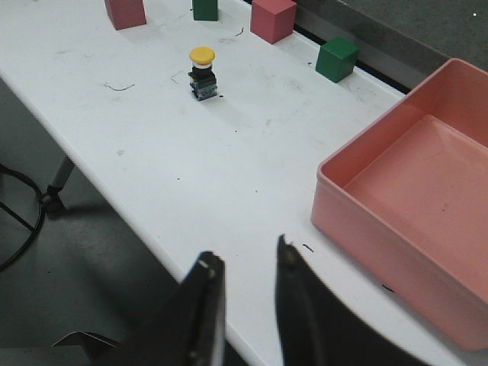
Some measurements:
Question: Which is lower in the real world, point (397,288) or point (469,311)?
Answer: It's point (397,288).

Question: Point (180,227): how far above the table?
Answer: Its height is 0 millimeters.

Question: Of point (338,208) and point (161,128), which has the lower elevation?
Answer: Point (161,128) is lower.

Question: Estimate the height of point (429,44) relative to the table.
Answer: Its height is 96 millimeters.

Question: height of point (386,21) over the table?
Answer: Its height is 96 millimeters.

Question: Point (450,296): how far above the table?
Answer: It's 77 millimeters up.

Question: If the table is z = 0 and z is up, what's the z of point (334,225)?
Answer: Its height is 38 millimeters.

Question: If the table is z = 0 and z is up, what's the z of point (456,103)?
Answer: It's 47 millimeters up.

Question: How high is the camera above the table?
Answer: It's 419 millimeters up.

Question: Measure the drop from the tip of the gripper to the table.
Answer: The drop is 306 millimeters.

